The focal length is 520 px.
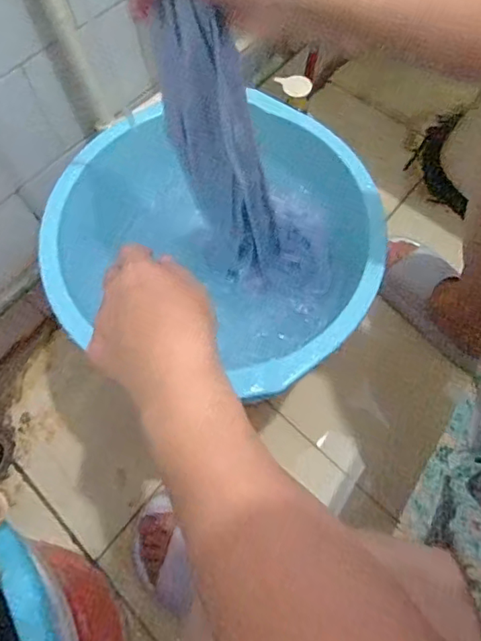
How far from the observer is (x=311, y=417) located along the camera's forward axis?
0.85m

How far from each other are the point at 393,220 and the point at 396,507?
45.8 cm

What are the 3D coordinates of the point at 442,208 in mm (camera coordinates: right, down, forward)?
(379, -222, 934)

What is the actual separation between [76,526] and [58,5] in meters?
0.67

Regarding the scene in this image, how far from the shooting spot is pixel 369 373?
34.25 inches

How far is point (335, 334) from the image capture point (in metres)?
0.50

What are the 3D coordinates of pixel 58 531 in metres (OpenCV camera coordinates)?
(-0.242, 0.258, 0.811)

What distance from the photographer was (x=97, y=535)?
816mm

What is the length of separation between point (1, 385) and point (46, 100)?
47.5 cm

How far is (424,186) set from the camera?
0.95 m

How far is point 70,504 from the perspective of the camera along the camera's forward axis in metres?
0.83

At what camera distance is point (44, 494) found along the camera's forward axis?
825 millimetres

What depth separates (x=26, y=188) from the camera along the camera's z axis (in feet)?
2.12

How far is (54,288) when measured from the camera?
50.3 cm

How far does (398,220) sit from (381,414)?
1.110ft

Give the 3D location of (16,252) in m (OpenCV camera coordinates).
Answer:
(-0.291, -0.103, 0.691)
